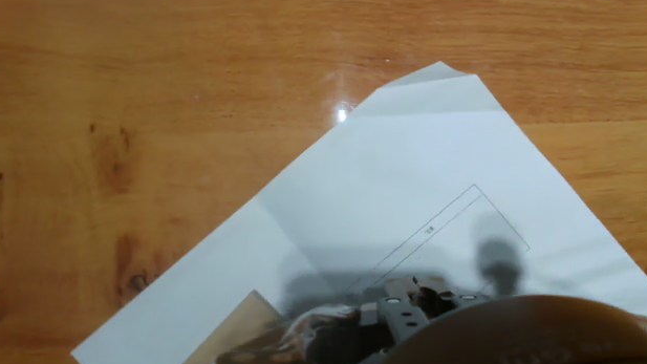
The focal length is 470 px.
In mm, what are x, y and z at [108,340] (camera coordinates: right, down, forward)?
(-132, 97, 295)

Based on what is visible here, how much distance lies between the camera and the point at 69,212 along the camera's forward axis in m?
0.301

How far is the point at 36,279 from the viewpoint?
30.0cm

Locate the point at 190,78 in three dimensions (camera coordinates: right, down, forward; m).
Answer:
(-0.084, -0.065, 0.302)

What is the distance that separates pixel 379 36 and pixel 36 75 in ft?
0.715

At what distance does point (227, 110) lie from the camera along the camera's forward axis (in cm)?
30.1

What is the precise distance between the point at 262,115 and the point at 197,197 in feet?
0.215

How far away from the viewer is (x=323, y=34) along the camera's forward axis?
0.301 meters

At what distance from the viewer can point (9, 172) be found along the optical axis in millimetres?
302

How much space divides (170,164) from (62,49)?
100 mm

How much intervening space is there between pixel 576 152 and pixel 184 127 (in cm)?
24.6

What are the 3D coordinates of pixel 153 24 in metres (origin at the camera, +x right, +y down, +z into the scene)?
(-0.107, -0.099, 0.304)

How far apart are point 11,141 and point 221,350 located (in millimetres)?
187

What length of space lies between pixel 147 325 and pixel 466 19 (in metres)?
0.274

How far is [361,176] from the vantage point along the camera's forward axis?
0.963 ft

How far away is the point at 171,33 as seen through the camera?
0.303m

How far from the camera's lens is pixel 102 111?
303 mm

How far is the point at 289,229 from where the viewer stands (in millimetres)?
293
